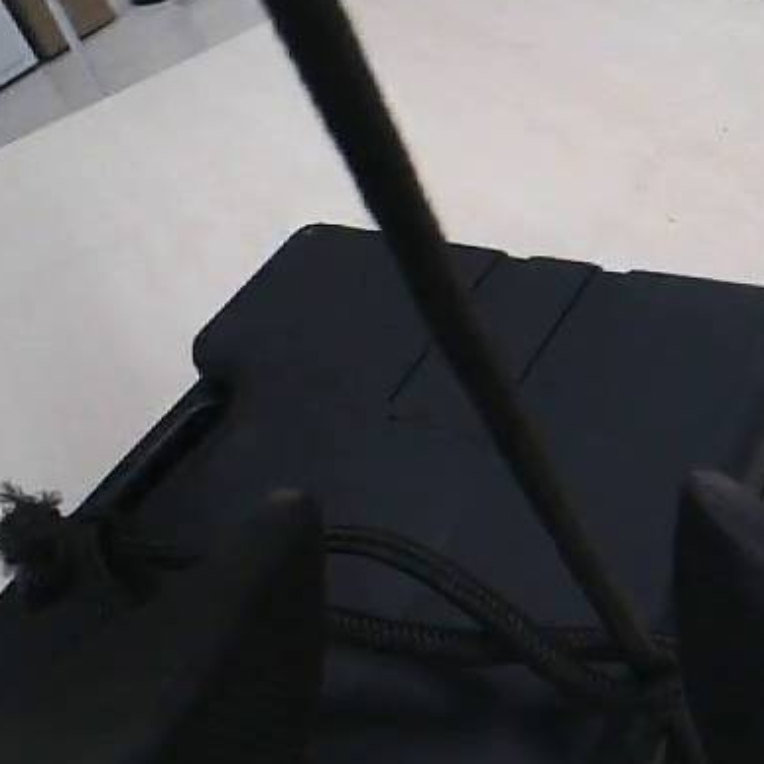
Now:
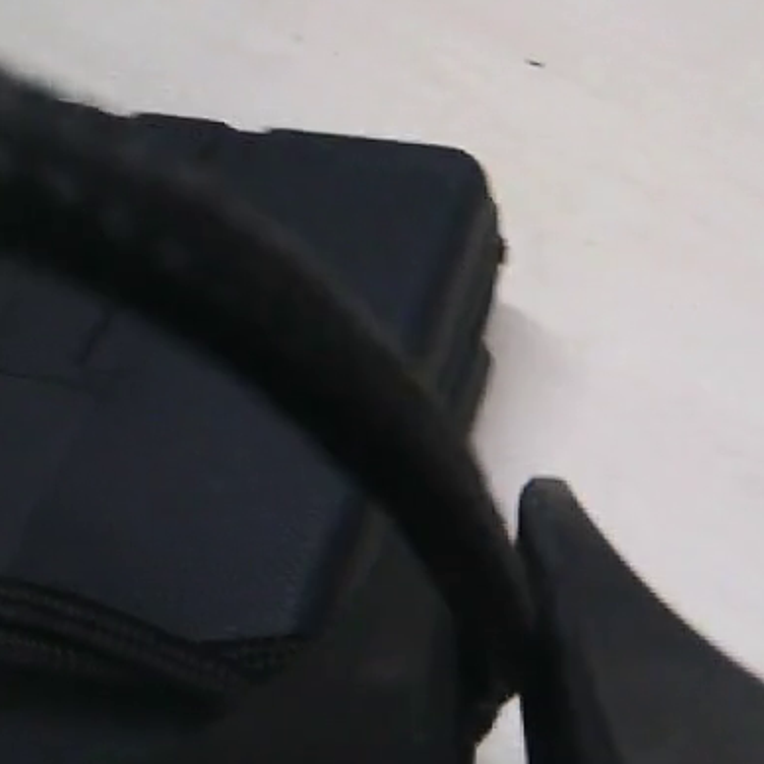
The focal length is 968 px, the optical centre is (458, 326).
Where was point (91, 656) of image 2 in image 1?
[480, 649]
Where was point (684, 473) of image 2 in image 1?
out of view
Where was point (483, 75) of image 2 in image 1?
out of view
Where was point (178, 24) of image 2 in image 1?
[573, 205]
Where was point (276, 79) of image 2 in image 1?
[650, 251]
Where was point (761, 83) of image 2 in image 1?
out of view
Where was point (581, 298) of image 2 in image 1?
out of view
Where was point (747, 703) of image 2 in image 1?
on the gripper
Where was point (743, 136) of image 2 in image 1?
out of view
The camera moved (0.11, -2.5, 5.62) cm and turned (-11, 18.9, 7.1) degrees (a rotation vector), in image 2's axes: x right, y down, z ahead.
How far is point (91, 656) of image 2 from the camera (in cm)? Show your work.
Match in image 1: (480, 649)
Lens distortion: small
Without the rotation = (480, 649) rotated by (11, -18.9, -7.1) degrees = (187, 475)
Shift in y = 475 − 656 = -181 px
Pixels from centre = 475 − 326 = 149 px
Depth = (focal length × move down − pixels from centre × move ahead) / shift = (968 × (-2.5) − 149 × 5.62) / (-181) = (-2420 − 837.38) / (-181) = -3257.38 / (-181) = 18.0 cm
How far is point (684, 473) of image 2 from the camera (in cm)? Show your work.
Match in image 1: out of view, so can't triangulate
Depth ≈ 25.1 cm
